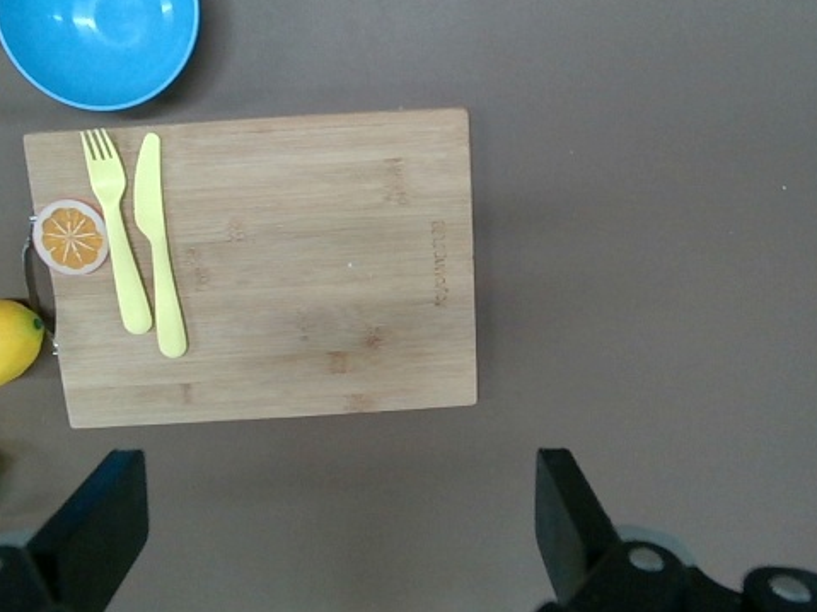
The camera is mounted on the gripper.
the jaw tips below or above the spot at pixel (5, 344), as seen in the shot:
below
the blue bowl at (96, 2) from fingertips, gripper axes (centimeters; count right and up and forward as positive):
(-19.3, 18.4, 31.6)
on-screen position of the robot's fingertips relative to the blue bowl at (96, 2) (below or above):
below
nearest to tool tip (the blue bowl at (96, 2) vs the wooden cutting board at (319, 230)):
wooden cutting board
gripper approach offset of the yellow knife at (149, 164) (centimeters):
33.0
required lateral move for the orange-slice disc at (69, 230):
left
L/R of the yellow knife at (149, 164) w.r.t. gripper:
left
